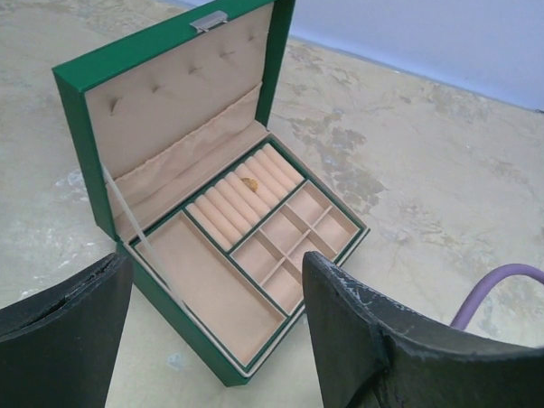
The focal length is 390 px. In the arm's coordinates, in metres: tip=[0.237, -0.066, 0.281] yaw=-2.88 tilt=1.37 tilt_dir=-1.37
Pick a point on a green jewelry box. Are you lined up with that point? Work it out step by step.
Green jewelry box: at (229, 208)
Going straight down, the gripper lands at: (142, 355)
Error right in the picture ≈ 0.067 m
Error up in the picture ≈ 0.142 m
Picture right, in the arm's axes = (cos(yaw), sin(yaw)) = (cos(-2.88), sin(-2.88)) = (-0.966, -0.259)
Picture up, in the arm's axes = (-sin(yaw), cos(yaw)) = (0.259, -0.966)
Move = error right × picture right + error up × picture up = 0.067 × (-0.966, -0.259) + 0.142 × (0.259, -0.966) = (-0.028, -0.155) m
Target = tip + move = (0.237, -0.066) + (-0.028, -0.155) = (0.209, -0.221) m
Length of the move = √((-0.028)² + (-0.155)²) = 0.158 m
Lined up (within 0.02 m)? 0.158 ≥ 0.02, so no
